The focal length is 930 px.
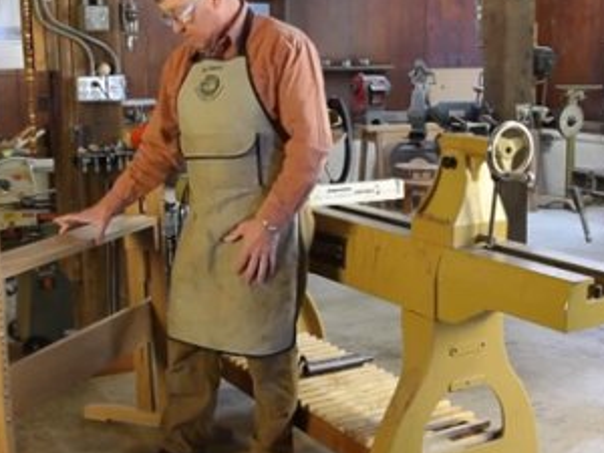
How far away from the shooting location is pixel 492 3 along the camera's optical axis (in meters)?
5.03

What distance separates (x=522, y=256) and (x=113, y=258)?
204 cm

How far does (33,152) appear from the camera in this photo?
4048 mm

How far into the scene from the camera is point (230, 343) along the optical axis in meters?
2.47

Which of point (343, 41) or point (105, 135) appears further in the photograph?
point (343, 41)

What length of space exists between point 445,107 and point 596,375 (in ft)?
9.96

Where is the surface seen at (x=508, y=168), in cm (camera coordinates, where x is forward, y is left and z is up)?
(221, -49, 14)

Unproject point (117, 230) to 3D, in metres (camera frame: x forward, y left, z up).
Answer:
(2.67, 0.53, -0.01)

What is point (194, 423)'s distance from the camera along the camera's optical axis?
270 centimetres

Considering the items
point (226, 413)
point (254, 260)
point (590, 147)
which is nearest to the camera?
point (254, 260)

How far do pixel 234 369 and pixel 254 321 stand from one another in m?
0.62

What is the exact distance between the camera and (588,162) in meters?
7.69

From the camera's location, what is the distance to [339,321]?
4390mm

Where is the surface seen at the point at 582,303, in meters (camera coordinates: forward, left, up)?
(1.94, -0.59, -0.16)

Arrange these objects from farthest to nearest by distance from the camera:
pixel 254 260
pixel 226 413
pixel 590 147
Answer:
pixel 590 147 → pixel 226 413 → pixel 254 260

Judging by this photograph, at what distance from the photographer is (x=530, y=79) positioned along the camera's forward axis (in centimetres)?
515

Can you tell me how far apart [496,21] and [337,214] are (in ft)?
9.30

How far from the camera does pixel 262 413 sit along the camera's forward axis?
8.53 feet

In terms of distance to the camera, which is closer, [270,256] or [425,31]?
[270,256]

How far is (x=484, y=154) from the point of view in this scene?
2.16 meters

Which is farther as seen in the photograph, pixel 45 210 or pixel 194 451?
pixel 45 210

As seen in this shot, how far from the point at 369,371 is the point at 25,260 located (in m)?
1.23

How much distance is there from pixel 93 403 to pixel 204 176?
1.27m
